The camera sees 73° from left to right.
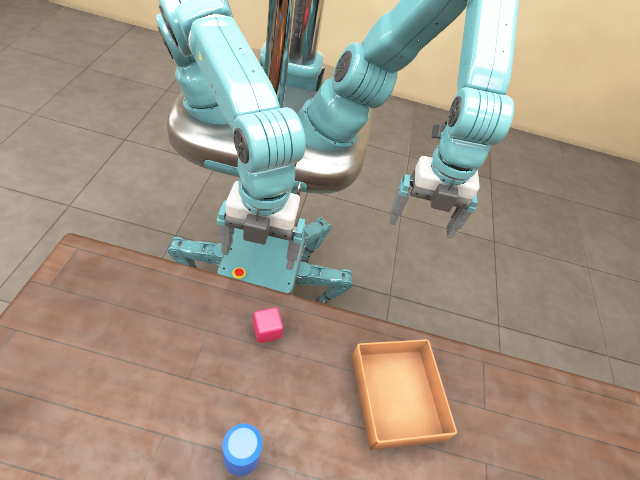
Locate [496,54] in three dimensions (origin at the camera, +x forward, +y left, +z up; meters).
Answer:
(0.576, -0.236, 0.248)

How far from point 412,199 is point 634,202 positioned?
57.18 inches

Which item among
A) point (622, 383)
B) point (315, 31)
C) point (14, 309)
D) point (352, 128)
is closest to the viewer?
point (14, 309)

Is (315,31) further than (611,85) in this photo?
No

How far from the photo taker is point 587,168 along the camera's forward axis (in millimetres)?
2772

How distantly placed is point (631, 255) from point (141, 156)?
265.6 centimetres

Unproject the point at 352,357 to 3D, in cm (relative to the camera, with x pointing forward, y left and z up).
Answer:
(86.3, -6.5, -23.6)

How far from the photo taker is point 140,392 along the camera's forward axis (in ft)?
2.509

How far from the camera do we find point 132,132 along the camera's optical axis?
2.302 meters

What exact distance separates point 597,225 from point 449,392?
2096 mm

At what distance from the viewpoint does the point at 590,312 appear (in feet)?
6.707

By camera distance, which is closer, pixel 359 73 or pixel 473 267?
pixel 359 73

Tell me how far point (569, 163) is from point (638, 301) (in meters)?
1.022

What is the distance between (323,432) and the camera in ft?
2.535

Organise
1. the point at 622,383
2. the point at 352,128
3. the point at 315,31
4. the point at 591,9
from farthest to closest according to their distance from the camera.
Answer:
the point at 591,9, the point at 622,383, the point at 315,31, the point at 352,128

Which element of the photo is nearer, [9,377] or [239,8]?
[9,377]

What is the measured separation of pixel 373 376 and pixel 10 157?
6.909 feet

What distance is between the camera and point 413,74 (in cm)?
279.4

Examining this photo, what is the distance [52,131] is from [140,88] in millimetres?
568

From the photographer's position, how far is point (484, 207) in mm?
2383

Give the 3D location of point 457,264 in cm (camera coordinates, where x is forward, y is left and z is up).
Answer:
(209.6, -67.0, -11.9)

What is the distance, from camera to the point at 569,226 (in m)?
2.398

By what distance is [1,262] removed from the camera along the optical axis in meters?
1.720
